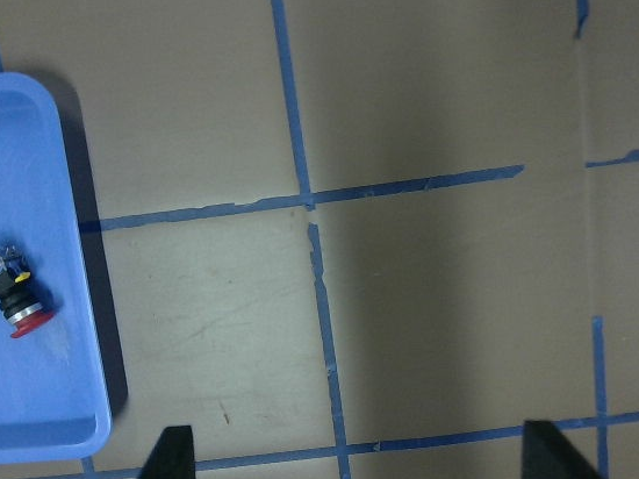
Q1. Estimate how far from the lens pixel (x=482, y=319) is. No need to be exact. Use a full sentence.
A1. The camera sees pixel (x=482, y=319) at a depth of 464 mm.

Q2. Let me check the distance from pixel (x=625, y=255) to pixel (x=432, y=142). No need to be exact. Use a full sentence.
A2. The vector from pixel (x=625, y=255) to pixel (x=432, y=142) has a length of 191 mm.

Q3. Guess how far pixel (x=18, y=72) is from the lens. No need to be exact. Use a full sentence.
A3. Pixel (x=18, y=72) is at a depth of 419 mm.

